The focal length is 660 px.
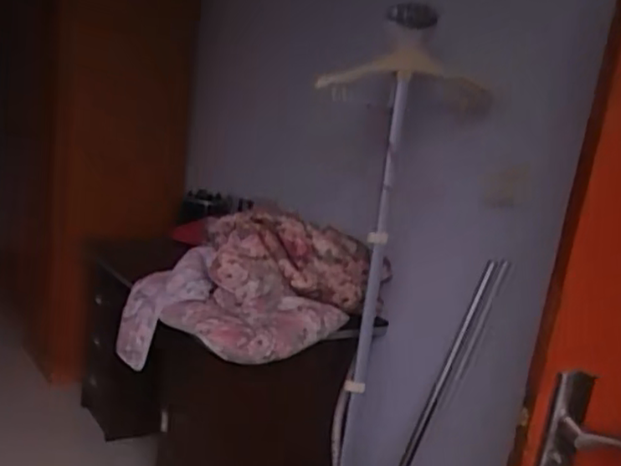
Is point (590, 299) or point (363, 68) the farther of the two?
point (363, 68)

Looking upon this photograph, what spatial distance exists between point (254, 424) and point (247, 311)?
0.56 m

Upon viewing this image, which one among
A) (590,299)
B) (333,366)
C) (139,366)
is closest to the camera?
(590,299)

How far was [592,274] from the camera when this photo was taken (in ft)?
2.73

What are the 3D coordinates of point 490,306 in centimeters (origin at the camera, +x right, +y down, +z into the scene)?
(49.3, 20.8, 188.7)

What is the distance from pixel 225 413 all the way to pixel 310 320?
592 mm

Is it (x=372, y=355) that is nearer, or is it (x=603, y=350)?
(x=603, y=350)

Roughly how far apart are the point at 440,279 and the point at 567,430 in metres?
1.15

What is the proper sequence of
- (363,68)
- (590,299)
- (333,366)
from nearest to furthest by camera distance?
(590,299) → (363,68) → (333,366)

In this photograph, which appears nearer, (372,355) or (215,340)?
(215,340)

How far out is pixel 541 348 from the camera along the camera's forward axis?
871mm

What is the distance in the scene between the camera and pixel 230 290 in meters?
1.85

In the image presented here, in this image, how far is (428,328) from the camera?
198.3cm

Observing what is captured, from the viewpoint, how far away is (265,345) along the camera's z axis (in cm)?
168.9

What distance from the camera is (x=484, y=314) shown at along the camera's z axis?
6.238ft

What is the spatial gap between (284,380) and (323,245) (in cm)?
50.1

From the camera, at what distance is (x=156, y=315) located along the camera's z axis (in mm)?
1834

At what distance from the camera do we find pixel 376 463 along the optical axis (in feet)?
6.43

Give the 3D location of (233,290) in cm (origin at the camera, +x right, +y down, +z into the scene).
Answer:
(-22.0, 16.4, 185.0)

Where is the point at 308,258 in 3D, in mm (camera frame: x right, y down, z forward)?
(-9, 76, 1899)

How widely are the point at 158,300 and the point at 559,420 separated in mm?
1254

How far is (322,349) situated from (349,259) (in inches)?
12.14

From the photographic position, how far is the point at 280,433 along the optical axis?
6.902 ft
